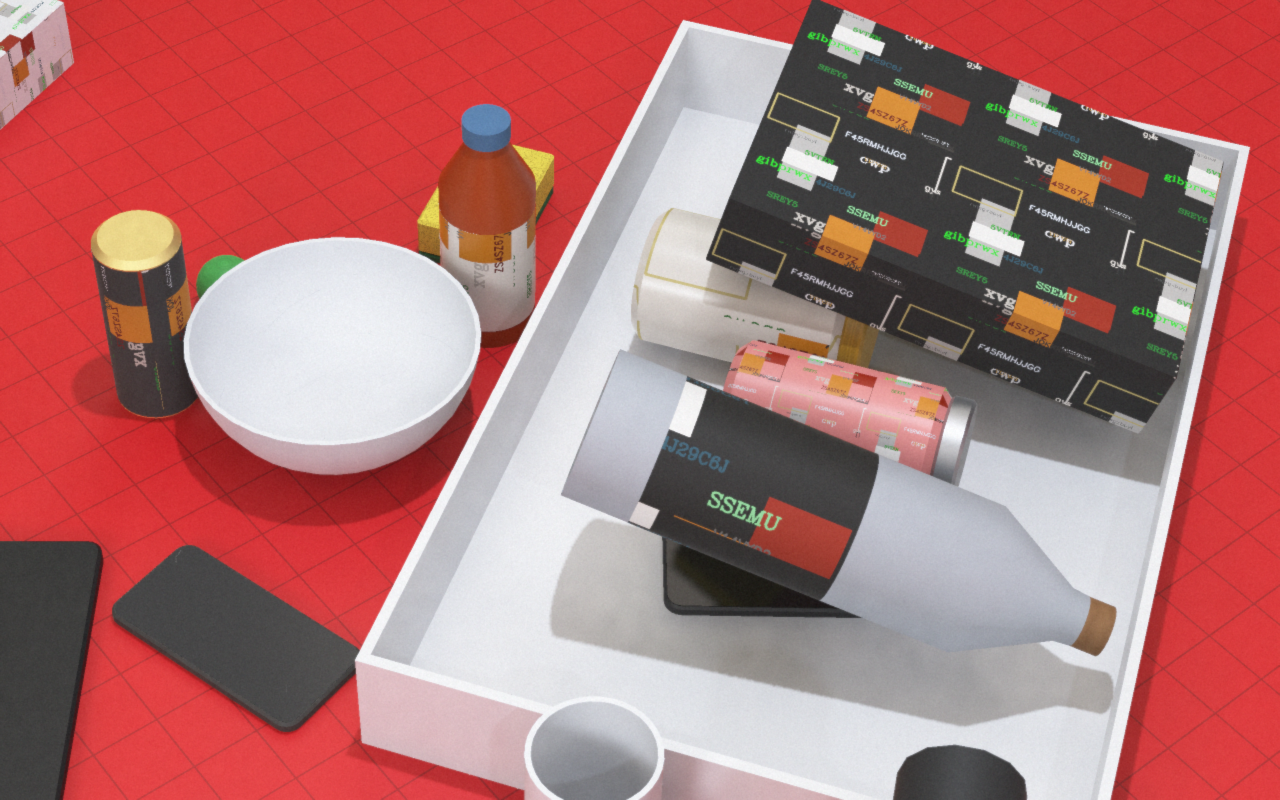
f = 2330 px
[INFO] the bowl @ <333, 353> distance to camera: 150 cm
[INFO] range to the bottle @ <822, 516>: 126 cm
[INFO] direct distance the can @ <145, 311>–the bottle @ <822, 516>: 43 cm
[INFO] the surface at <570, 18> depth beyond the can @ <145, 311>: 37 cm
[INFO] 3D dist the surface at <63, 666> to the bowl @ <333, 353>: 29 cm
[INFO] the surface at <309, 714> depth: 131 cm
